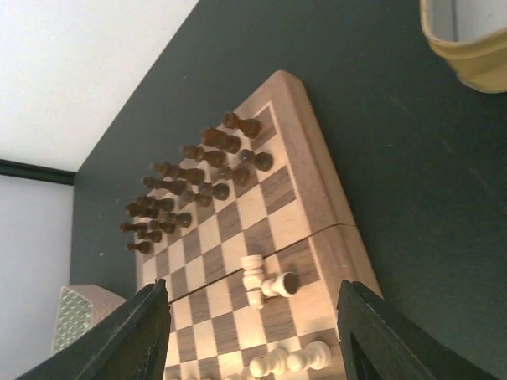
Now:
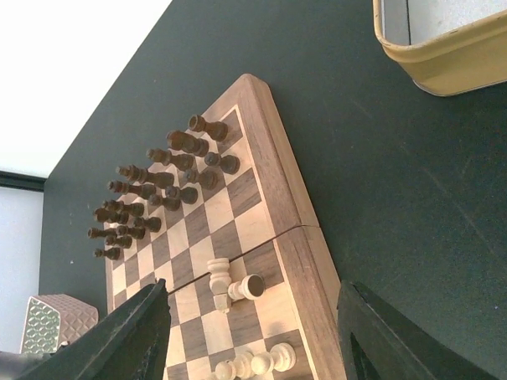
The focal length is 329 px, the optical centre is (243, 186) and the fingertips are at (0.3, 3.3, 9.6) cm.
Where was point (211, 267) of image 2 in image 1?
[244, 263]
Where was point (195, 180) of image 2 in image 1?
[228, 177]
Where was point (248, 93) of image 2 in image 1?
[282, 90]
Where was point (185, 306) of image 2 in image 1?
[217, 301]
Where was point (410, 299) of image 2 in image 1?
[451, 302]
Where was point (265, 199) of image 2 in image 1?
[300, 197]
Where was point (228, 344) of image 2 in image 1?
[261, 340]
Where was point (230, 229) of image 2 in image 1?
[264, 226]
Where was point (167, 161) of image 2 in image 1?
[199, 158]
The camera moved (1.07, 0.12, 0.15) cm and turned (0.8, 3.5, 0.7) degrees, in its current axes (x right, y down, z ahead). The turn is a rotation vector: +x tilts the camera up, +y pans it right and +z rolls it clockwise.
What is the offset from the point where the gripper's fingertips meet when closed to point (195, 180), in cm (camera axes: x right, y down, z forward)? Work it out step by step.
In image 1: (228, 177)
Lens distortion: small
Corrected for the turn = (228, 177) rotated by (-0.8, -3.5, -0.7) degrees = (208, 182)
Shift in x = 208 − 195 = 13 px
Pixels from centre = 208 − 243 = -35 px
Depth = (focal length × move right − pixels from centre × move ahead) / shift = (329 × 1.07 − (-35) × 0.15) / 13 = (352.03 − (-5.25)) / 13 = 357.28 / 13 = 27.5 cm
Right of the camera = (x − centre x) × depth / focal length = (195 − 243) × 27.5 / 329 = -4.0 cm
Down from the camera = (y − centre y) × depth / focal length = (180 − 186) × 27.5 / 329 = -0.5 cm
From the fingertips = (right, down, depth) − fingertips = (-4.0, -0.5, 27.5) − (0.3, 3.3, 9.6) = (-4.3, -3.8, 17.9) cm
Between the fingers? no
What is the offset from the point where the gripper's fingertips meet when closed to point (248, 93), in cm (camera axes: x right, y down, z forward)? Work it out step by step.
In image 1: (282, 90)
Lens distortion: small, but the point shifts too little to triangulate reliably
Depth ≈ 26.9 cm
Right of the camera = (x − centre x) × depth / focal length = (248 − 243) × 26.9 / 329 = 0.4 cm
Down from the camera = (y − centre y) × depth / focal length = (93 − 186) × 26.9 / 329 = -7.6 cm
From the fingertips = (right, down, depth) − fingertips = (0.4, -7.6, 26.9) − (0.3, 3.3, 9.6) = (0.1, -10.9, 17.3) cm
Between the fingers? no
